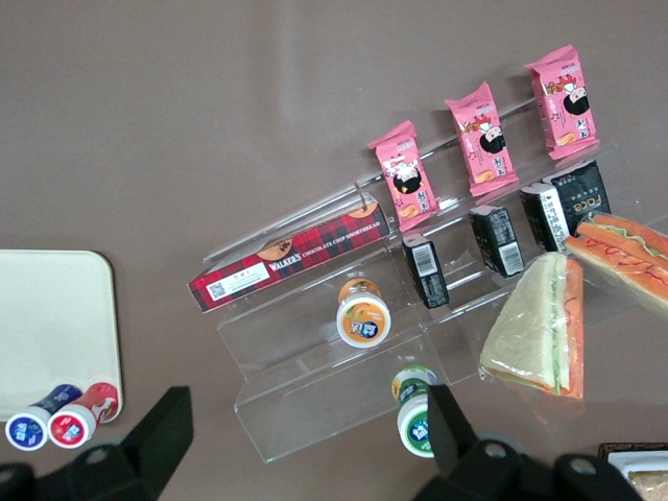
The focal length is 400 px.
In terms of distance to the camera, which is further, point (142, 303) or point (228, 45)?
point (142, 303)

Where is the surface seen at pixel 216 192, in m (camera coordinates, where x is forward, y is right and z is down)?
(0.558, -0.169, -0.081)

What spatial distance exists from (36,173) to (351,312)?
493mm

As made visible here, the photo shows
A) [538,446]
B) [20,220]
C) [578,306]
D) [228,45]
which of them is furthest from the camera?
[538,446]

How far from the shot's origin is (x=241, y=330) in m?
0.587

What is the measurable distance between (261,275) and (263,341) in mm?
167

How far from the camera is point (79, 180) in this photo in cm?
55.8

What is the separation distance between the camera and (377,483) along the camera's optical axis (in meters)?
0.629

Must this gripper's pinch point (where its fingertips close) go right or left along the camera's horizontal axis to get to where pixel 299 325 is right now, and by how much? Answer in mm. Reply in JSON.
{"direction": "left", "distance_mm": 47}

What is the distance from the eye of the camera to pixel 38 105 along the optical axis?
0.542 m

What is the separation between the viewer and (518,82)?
20.78 inches

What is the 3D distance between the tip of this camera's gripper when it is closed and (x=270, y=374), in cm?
42.1

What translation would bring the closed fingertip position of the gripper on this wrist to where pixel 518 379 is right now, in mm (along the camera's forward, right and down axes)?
(190, 165, 57)

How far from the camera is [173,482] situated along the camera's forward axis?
63.6 cm

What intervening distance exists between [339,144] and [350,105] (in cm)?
5.2

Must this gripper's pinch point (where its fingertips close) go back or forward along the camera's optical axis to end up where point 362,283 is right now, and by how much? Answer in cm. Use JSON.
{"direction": "forward", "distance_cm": 31.0}

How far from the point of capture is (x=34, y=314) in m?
0.590

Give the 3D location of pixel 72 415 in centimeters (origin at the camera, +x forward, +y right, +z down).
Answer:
(52.6, -35.2, 21.8)

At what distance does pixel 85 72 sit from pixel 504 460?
65.0 cm

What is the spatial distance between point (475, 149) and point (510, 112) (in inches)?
4.23

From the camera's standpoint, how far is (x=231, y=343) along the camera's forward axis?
1.938 ft

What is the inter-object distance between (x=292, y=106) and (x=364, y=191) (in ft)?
0.488

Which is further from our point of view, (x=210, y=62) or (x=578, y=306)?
(x=210, y=62)

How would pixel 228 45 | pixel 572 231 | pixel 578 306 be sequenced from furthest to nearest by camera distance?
pixel 228 45 > pixel 572 231 > pixel 578 306

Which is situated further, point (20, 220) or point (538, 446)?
point (538, 446)

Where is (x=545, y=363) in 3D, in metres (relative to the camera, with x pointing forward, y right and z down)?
(0.329, 0.170, 0.093)

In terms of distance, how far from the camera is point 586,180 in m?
0.427
